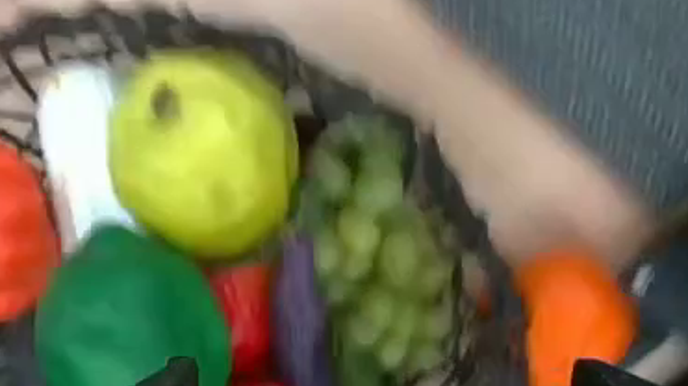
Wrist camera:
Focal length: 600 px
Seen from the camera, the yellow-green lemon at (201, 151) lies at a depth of 8.0 inches.
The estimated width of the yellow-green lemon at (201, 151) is 2.6 inches.
